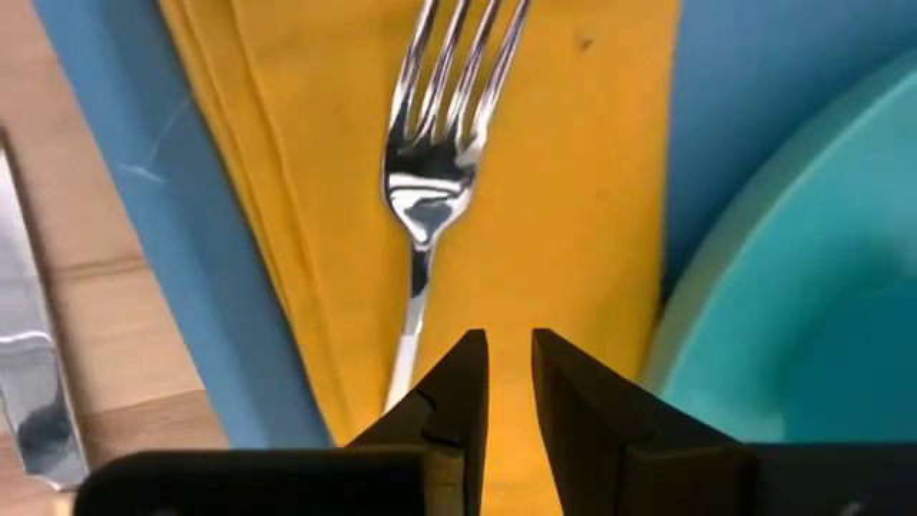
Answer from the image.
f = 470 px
Should the TCP slide left or right to align with the yellow napkin @ column 549, row 255? Tell me briefly. -> It's right for the yellow napkin @ column 549, row 255.
Robot, is the fork @ column 431, row 158 under 3 inches from your finger tips? Write 1 for yes and 0 for no. -> 1
How much distance separates the camera from the yellow napkin @ column 549, row 255 (inches)? Tell me briefly. -> It's about 5.9 inches away.
